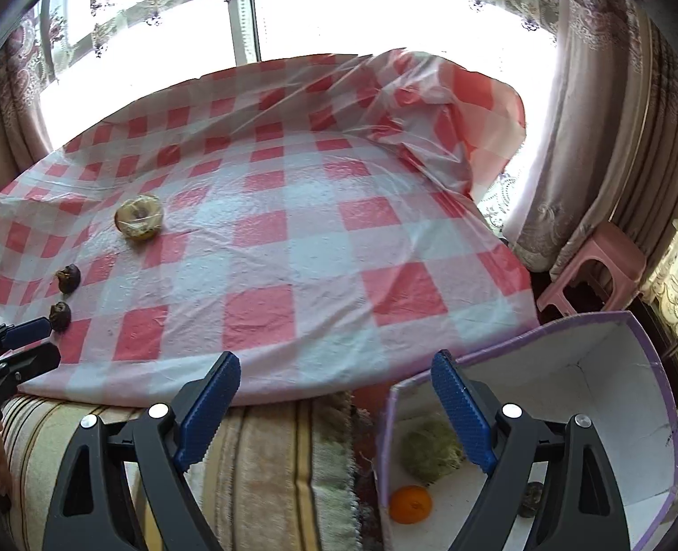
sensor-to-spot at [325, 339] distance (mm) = 184
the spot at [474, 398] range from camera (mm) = 75
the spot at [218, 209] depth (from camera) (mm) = 306
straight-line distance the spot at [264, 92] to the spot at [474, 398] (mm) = 634
